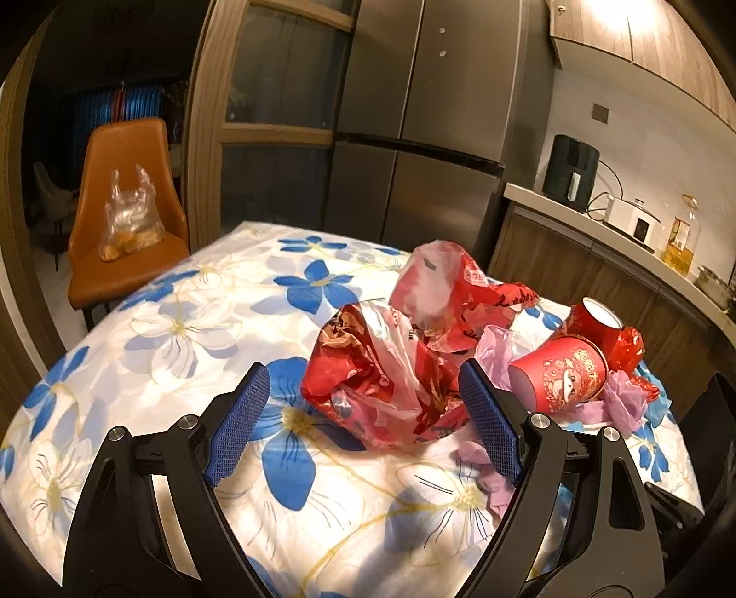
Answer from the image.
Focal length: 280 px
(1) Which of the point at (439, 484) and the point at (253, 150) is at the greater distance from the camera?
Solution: point at (253, 150)
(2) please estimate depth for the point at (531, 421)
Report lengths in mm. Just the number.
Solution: 67
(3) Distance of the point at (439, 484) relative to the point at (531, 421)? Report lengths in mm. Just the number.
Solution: 102
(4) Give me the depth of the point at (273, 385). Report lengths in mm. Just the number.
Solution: 173
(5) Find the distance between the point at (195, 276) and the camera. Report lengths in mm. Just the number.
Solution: 276
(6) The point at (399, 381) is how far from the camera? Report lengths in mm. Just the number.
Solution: 134
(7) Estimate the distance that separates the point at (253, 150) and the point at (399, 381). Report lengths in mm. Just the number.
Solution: 1054
